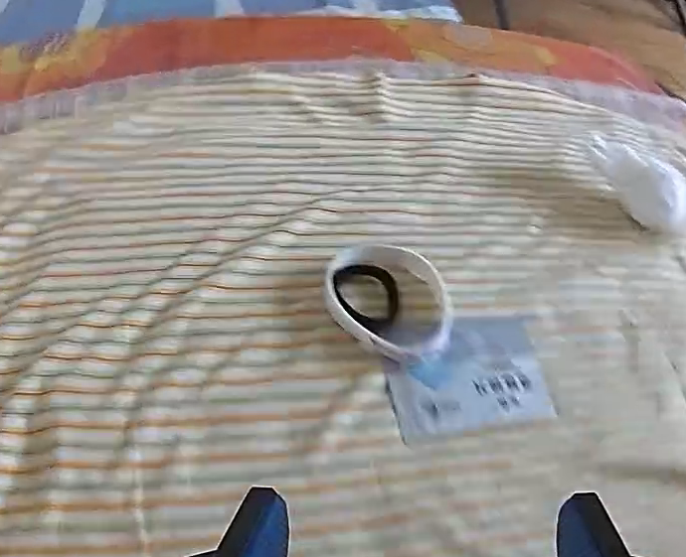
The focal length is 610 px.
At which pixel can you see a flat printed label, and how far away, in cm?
(473, 387), 28.4 cm

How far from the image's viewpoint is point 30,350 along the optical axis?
0.274 metres

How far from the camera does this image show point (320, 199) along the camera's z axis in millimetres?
357

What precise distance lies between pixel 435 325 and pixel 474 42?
14.61 inches

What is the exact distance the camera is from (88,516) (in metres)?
0.227

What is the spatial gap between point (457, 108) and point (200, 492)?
0.325 m

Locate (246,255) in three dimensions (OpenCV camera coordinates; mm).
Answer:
(-51, -13, 320)

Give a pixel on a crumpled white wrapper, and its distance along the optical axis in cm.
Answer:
[641, 182], 36.6 cm

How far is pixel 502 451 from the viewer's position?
26.4 centimetres

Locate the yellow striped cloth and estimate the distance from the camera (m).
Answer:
(178, 514), 0.233 m

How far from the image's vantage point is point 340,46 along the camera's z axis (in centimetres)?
51.2

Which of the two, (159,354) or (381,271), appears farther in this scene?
(381,271)

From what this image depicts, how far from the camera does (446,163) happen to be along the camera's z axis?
15.44 inches

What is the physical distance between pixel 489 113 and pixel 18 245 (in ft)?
1.099

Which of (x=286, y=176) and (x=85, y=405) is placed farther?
(x=286, y=176)

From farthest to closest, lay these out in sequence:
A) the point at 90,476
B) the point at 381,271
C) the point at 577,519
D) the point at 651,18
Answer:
the point at 651,18 → the point at 381,271 → the point at 90,476 → the point at 577,519

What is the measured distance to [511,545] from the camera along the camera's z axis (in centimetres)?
23.4

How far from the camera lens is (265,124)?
40.0cm

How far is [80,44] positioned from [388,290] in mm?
393

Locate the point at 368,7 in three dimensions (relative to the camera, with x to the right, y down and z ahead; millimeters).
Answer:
(20, -292, 614)
